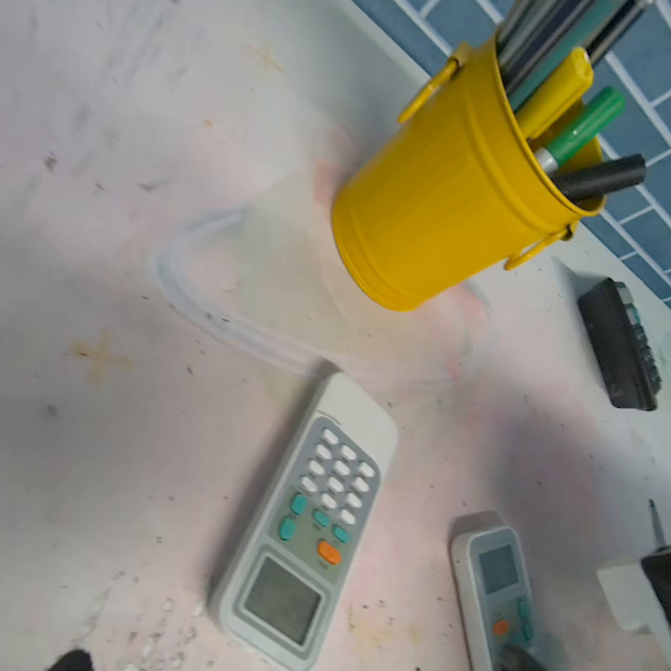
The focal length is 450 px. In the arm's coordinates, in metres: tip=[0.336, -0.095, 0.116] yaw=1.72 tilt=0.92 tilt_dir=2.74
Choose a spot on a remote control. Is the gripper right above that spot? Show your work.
Remote control: at (277, 593)
Going straight down, the gripper lands at: (127, 612)
Gap right in the image ~ 0.058 m
Gap up in the image ~ 0.004 m
Image right, in the arm's axes = (cos(yaw), sin(yaw)) = (cos(1.72), sin(1.72)) = (-0.149, 0.989)
Image up, in the arm's axes = (-sin(yaw), cos(yaw)) = (-0.989, -0.149)
Move = gap right * image right + gap up * image up = 0.058 * (-0.149, 0.989) + 0.004 * (-0.989, -0.149) = (-0.013, 0.057) m
New position = tip + move = (0.336, -0.095) + (-0.013, 0.057) = (0.323, -0.038) m
Length of the move = sqrt((-0.013)**2 + 0.057**2) = 0.058 m
Lined up (within 0.02 m)? 0.058 >= 0.02, so no
